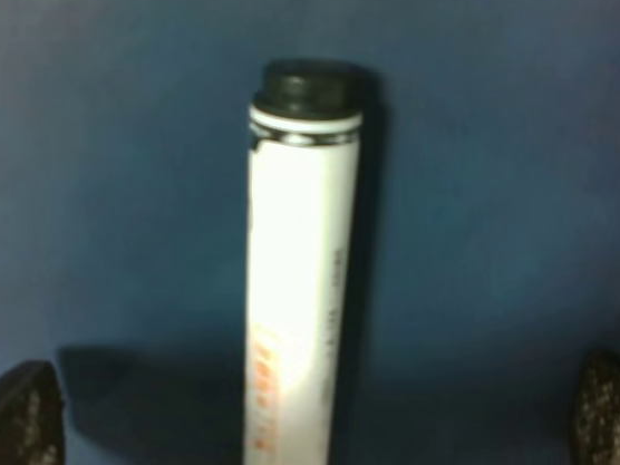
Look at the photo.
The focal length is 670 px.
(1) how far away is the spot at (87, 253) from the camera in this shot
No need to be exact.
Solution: I'd say 12 centimeters.
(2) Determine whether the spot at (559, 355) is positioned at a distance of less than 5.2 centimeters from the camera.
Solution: No
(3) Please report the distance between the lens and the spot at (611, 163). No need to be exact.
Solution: 10 centimeters or so.
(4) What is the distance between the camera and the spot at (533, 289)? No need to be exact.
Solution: 11 centimeters from the camera.
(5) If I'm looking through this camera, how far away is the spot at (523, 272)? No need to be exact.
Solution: Maybe 11 centimeters.
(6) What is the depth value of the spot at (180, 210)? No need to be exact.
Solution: Its depth is about 11 centimeters.
